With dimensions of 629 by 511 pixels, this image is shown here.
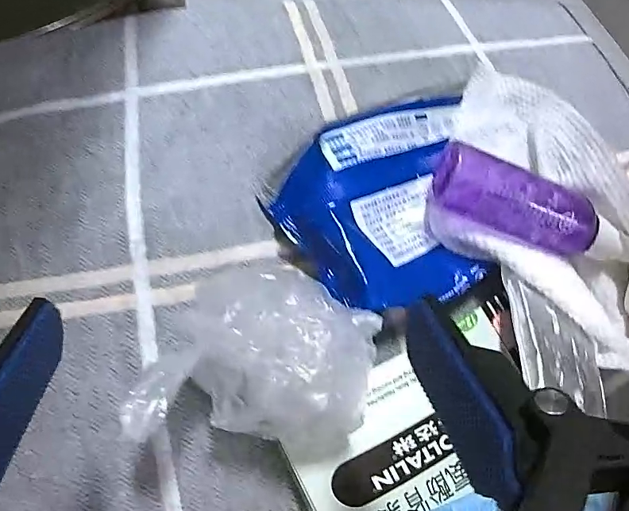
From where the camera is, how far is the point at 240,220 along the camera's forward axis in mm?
239

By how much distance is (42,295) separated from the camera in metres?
0.204

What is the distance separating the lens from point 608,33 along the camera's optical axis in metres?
0.783

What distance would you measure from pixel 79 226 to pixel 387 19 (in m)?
0.256

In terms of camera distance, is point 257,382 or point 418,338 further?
point 257,382

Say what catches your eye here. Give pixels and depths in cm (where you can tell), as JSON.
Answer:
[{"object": "white paper towel", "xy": [538, 133], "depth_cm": 25.3}, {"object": "medicine box", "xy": [387, 466], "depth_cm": 17.8}, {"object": "crumpled clear plastic bag", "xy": [276, 363]}, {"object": "purple roll", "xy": [515, 205], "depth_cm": 20.8}, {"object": "blue packet", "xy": [356, 197], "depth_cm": 21.6}, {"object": "grey mat", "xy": [94, 165], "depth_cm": 24.0}]

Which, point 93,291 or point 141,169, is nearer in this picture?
point 93,291

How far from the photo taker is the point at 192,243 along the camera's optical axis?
0.753 ft

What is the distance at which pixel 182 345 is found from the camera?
0.679 feet

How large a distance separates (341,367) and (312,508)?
5.8 centimetres

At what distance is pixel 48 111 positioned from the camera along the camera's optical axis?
9.87 inches

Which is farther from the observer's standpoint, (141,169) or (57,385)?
(141,169)

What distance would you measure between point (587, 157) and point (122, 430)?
260 millimetres

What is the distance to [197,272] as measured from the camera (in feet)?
0.734

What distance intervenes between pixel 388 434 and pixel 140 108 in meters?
0.218

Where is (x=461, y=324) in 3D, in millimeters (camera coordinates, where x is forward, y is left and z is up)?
(210, -66, -32)

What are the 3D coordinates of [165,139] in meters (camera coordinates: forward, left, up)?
(0.254, 0.081, 0.063)

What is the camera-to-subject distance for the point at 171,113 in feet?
0.860
